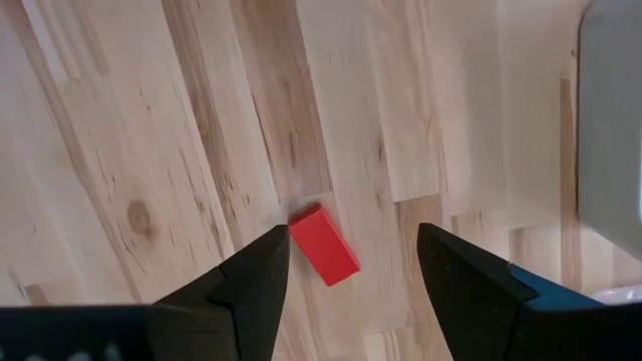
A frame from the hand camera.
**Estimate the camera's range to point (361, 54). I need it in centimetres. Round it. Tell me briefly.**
The camera is separated from point (361, 54) by 23 centimetres.

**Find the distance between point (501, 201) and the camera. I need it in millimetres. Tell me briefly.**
The range from the camera to point (501, 201) is 259 millimetres.

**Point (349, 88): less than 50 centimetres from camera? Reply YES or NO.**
YES

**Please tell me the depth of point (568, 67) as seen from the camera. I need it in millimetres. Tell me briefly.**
Point (568, 67) has a depth from the camera of 235 millimetres.

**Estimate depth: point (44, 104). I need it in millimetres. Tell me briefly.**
Seen from the camera, point (44, 104) lies at a depth of 227 millimetres.

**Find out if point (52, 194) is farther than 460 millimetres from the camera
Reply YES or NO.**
NO

